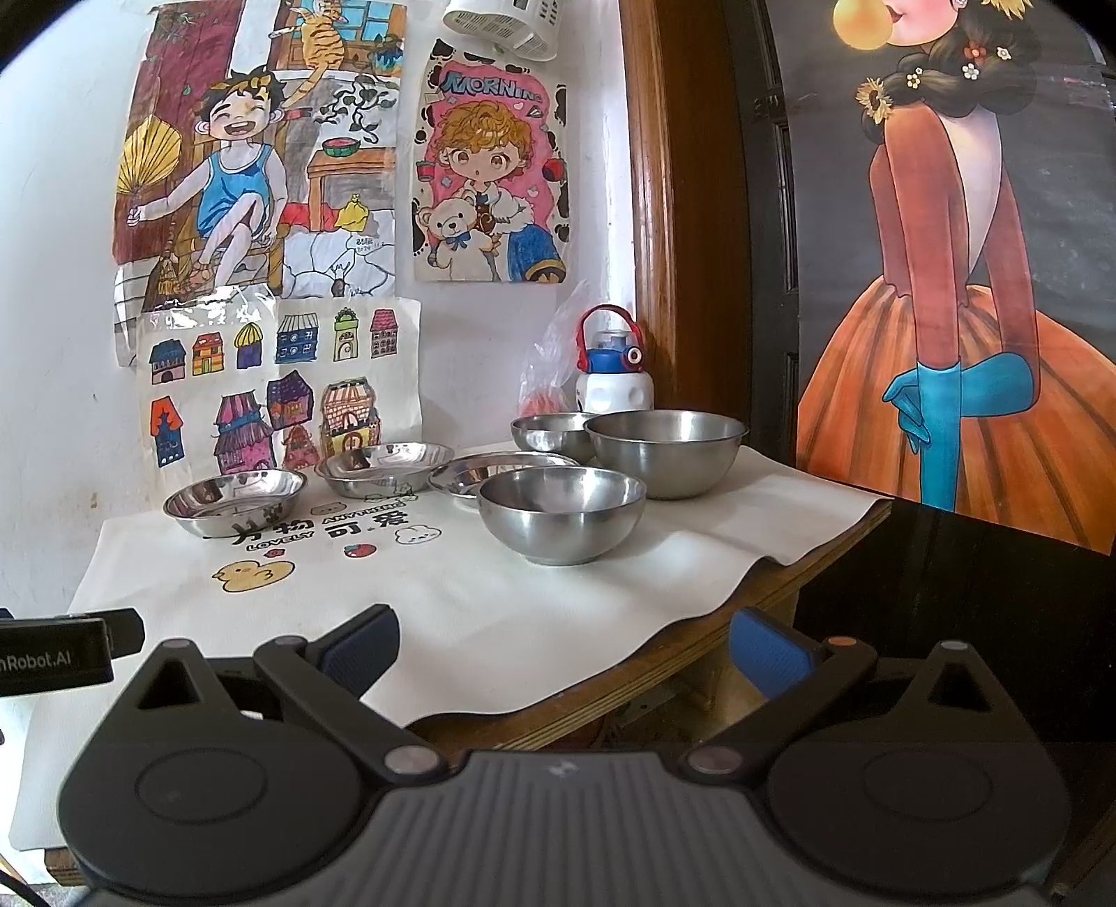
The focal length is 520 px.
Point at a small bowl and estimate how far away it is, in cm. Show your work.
Location: (556, 515)
Opposite edges: (481, 515), (641, 515)
Apparent span = 641 - 481 = 160 px
True span ≈ 11.4 cm
Distance from the camera = focal length · true span / apparent span = 520 · 11.4 / 160 = 37.0 cm
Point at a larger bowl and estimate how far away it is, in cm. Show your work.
Location: (680, 451)
Opposite edges: (596, 454), (736, 454)
Apparent span = 736 - 596 = 140 px
True span ≈ 13.9 cm
Distance from the camera = focal length · true span / apparent span = 520 · 13.9 / 140 = 51.6 cm
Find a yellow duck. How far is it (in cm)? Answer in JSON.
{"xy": [354, 215], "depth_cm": 56.2}
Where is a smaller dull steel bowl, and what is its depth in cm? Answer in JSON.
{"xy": [552, 432], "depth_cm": 59.8}
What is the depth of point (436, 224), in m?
0.63
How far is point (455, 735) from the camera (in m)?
0.22
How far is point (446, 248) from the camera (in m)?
0.65
